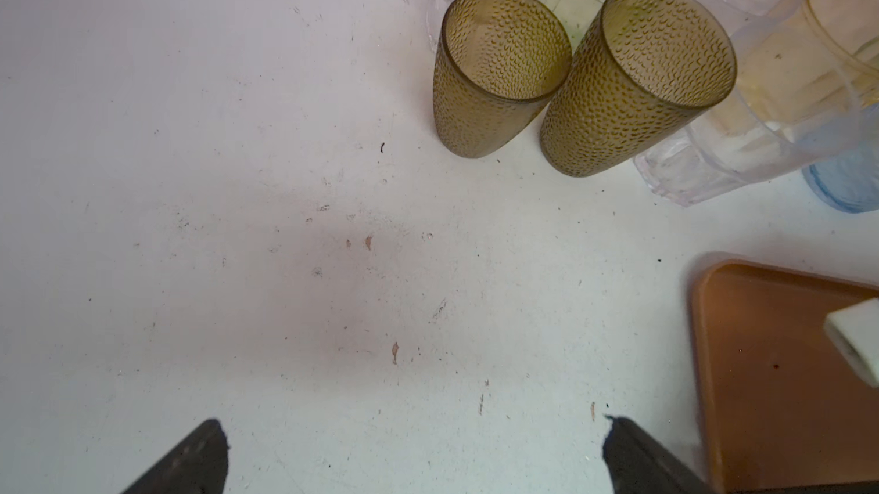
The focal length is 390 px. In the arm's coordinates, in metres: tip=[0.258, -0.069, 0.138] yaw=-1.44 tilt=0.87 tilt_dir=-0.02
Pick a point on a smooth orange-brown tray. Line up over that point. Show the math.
Smooth orange-brown tray: pixel (797, 425)
Spot straight below the gripper: (368, 420)
Offset right in the image ~ 0.266 m
Offset up in the image ~ -0.006 m
Image right, in the arm's axes = (cos(yaw), sin(yaw)) = (cos(-1.44), sin(-1.44)) = (0.130, -0.991)
Image up, in the arm's axes = (-sin(yaw), cos(yaw)) = (0.991, 0.130)
Move = offset right * image right + offset up * image up = 0.266 * (0.130, -0.991) + (-0.006) * (0.991, 0.130) = (0.029, -0.264) m
Goal = tip + move = (0.258, -0.069) + (0.029, -0.264) = (0.287, -0.333) m
Distance to move = sqrt(0.029**2 + (-0.264)**2) = 0.266 m
Lined up already (within 0.02 m)? 0.266 >= 0.02, so no
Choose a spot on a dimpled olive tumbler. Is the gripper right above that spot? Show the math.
Dimpled olive tumbler: pixel (653, 72)
Spot straight below the gripper: (368, 420)
Offset right in the image ~ 0.166 m
Offset up in the image ~ 0.187 m
Image right, in the arm's axes = (cos(yaw), sin(yaw)) = (cos(-1.44), sin(-1.44)) = (0.130, -0.991)
Image up, in the arm's axes = (-sin(yaw), cos(yaw)) = (0.991, 0.130)
Move = offset right * image right + offset up * image up = 0.166 * (0.130, -0.991) + 0.187 * (0.991, 0.130) = (0.207, -0.140) m
Goal = tip + move = (0.258, -0.069) + (0.207, -0.140) = (0.465, -0.209) m
Distance to move = sqrt(0.207**2 + (-0.140)**2) = 0.250 m
Lined up (within 0.02 m)? 0.250 >= 0.02, so no
